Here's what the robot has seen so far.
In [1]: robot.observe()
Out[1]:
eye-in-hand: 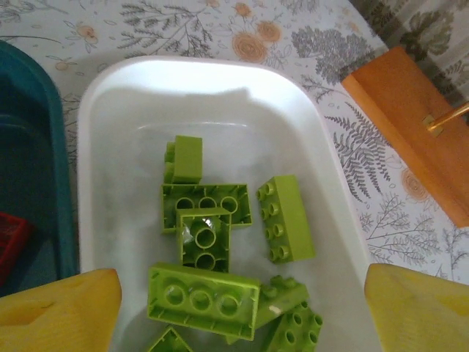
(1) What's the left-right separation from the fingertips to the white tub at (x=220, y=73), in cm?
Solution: About 1.4 cm left.
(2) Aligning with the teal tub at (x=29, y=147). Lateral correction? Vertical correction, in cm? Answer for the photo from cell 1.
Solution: Adjust 14.6 cm left and 0.5 cm up.
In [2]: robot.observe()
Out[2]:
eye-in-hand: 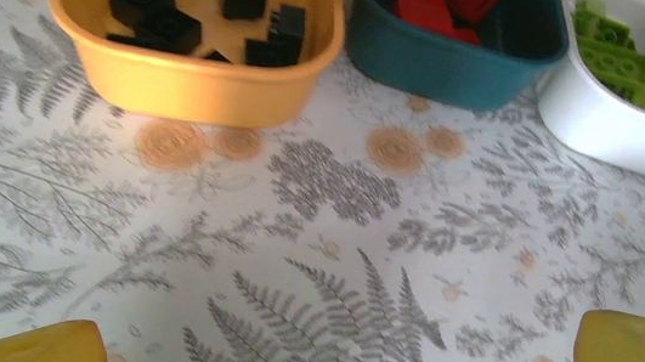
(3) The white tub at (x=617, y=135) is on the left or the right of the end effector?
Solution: Right for the white tub at (x=617, y=135).
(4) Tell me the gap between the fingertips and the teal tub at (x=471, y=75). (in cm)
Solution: Roughly 27.2 cm.
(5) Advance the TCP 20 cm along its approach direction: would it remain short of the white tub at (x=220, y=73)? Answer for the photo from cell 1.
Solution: nope
